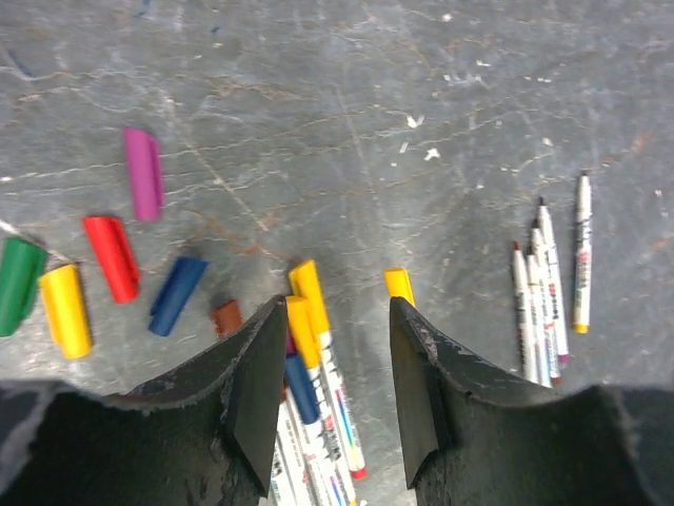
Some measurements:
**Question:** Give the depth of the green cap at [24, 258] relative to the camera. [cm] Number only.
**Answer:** 17.1

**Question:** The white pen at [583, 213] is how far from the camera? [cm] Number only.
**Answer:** 33.1

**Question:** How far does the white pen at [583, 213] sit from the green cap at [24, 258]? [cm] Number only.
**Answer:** 36.8

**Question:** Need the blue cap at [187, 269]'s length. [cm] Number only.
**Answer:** 4.0

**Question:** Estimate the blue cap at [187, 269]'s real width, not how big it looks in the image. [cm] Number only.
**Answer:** 1.4

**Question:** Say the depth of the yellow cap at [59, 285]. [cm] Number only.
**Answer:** 17.8

